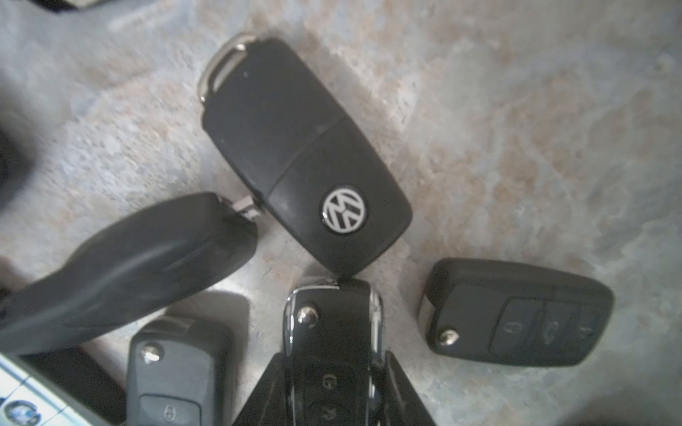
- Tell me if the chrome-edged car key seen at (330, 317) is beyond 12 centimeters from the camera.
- No
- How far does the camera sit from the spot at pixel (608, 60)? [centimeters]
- Estimated at 8.3 centimeters.
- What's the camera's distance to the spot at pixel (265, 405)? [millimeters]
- Depth: 67 millimeters.
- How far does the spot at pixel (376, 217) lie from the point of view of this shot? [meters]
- Looks like 0.072 meters.
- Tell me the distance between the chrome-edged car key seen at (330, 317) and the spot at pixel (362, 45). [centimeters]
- Best guess: 8.4 centimeters.
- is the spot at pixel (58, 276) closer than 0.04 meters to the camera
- No
